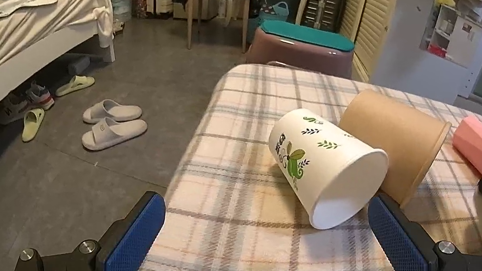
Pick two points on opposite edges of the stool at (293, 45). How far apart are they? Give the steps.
Real span ≈ 31.6 cm
Edges: (252, 39), (353, 55)
Apparent span = √((353 − 252)² + (55 − 39)²) = 102 px
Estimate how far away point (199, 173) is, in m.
0.203
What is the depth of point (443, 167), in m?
0.252
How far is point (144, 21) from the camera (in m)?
2.262
